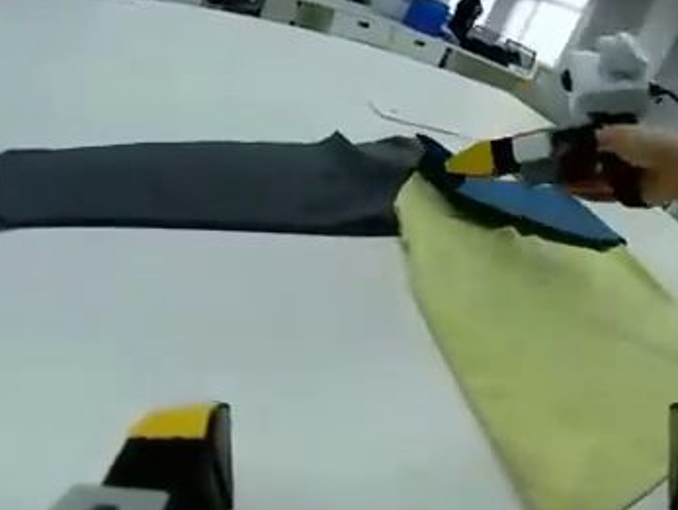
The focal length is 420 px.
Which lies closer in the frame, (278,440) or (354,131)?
(278,440)

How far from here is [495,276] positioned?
288mm

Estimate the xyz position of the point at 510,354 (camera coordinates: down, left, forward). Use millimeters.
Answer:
(61, -101, 227)

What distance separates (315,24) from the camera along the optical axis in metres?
2.296

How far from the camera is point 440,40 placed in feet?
7.642

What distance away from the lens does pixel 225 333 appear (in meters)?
0.192

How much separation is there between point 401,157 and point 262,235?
215 millimetres

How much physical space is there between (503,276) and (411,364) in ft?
0.411

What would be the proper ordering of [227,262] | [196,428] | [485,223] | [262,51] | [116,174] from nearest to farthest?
[196,428] < [227,262] < [116,174] < [485,223] < [262,51]

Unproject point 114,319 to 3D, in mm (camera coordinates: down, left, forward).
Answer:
(31, 111, 176)

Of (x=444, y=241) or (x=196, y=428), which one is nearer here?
(x=196, y=428)

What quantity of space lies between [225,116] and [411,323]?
0.281m

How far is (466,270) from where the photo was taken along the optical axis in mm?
284

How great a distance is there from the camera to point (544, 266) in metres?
0.323

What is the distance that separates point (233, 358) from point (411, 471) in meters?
0.093

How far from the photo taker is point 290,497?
0.450 ft

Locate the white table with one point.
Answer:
(38, 325)

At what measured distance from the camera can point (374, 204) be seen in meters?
0.324
